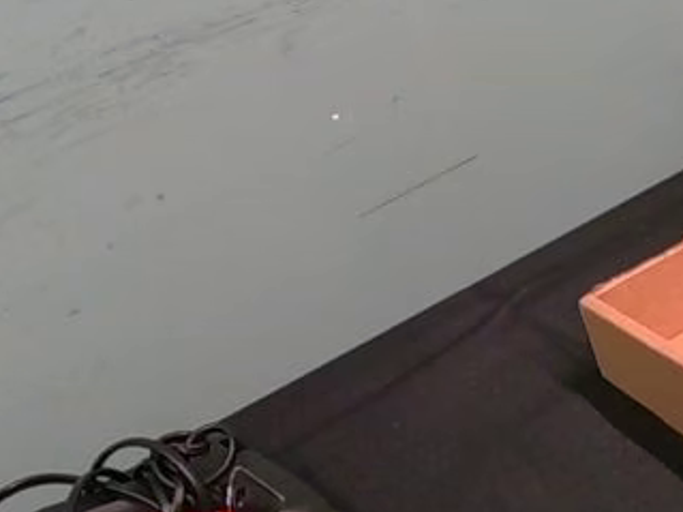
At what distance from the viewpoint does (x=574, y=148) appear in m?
0.781

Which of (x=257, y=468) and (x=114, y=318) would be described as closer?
(x=257, y=468)

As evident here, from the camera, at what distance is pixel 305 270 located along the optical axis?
2.397ft

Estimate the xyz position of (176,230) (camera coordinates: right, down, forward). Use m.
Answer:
(-0.134, -0.021, 0.682)

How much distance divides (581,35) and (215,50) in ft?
1.071

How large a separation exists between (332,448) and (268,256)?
0.350 m

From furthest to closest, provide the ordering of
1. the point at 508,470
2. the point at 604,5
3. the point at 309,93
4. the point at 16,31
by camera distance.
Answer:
the point at 604,5
the point at 309,93
the point at 16,31
the point at 508,470

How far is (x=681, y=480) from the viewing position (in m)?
0.296

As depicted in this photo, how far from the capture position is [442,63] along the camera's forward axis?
71.2 centimetres

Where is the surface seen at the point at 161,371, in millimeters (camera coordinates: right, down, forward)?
(-153, 98, 717)

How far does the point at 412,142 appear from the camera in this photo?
726 mm

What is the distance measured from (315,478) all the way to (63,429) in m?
0.406

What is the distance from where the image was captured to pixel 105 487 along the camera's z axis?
0.340m

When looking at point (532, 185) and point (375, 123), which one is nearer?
point (375, 123)

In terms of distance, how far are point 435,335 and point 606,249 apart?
0.331 feet

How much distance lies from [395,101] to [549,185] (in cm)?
17.8

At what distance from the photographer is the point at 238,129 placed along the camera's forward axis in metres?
0.672

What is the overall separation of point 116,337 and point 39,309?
0.216ft

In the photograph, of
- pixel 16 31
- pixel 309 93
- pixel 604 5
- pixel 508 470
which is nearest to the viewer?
pixel 508 470

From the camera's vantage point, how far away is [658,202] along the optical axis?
18.27 inches

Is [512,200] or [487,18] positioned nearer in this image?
[487,18]

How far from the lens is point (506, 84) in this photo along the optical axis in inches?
29.02

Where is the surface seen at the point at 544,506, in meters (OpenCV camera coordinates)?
(0.074, 0.091, 0.308)
